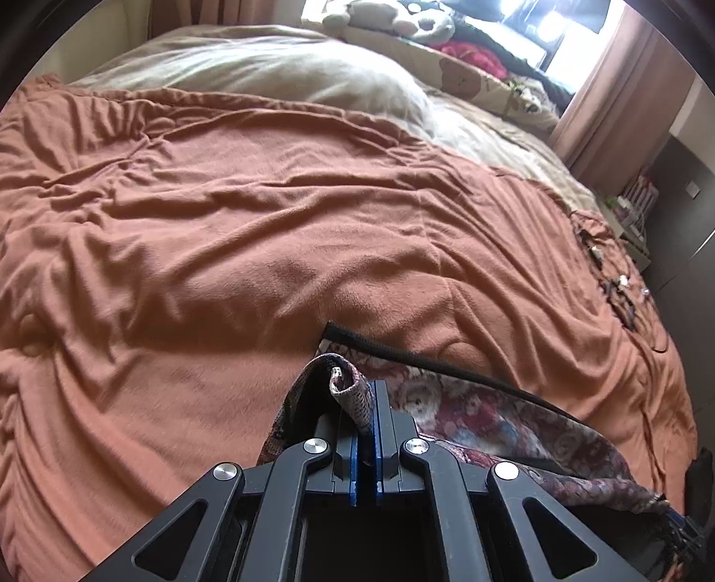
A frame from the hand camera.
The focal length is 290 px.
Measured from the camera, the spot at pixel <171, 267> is 18 cm away.
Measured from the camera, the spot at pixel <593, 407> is 22 cm away.
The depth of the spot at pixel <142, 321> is 17 cm.
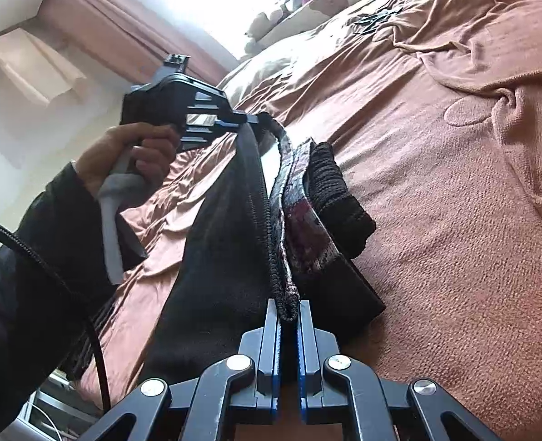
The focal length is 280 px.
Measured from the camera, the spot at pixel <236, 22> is 199 cm away.
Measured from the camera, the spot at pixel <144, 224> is 90 cm away.
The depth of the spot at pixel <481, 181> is 15 cm.
